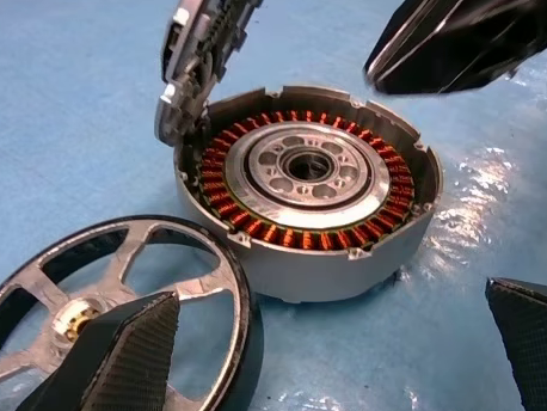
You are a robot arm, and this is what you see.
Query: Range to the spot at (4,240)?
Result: Roughly 17.4cm from the viewpoint.
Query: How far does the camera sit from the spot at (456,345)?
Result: That's 15.4cm.
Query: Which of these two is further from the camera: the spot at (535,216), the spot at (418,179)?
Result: The spot at (535,216) is the more distant one.
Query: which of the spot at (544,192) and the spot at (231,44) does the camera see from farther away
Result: The spot at (544,192).
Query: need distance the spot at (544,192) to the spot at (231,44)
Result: It's about 15.7cm.
